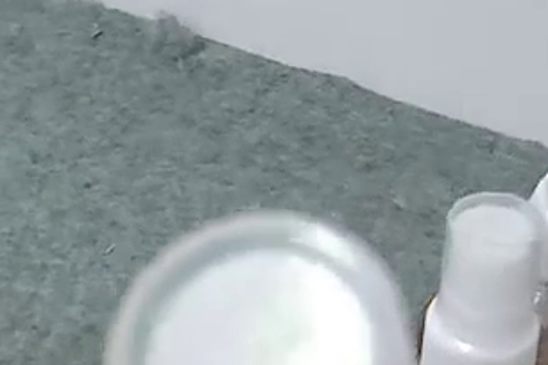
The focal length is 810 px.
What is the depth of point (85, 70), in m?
0.462
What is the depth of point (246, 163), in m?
0.399
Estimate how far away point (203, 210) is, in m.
0.377
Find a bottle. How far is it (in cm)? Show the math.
Pixel: (482, 322)
Opposite edges: (423, 338), (540, 326)
Size in the image = √((540 - 423)² + (338 - 326)²) = 118 px
Real size ≈ 2.4 cm
Distance = focal length · real size / size in the image = 810 · 2.4 / 118 = 16.5 cm
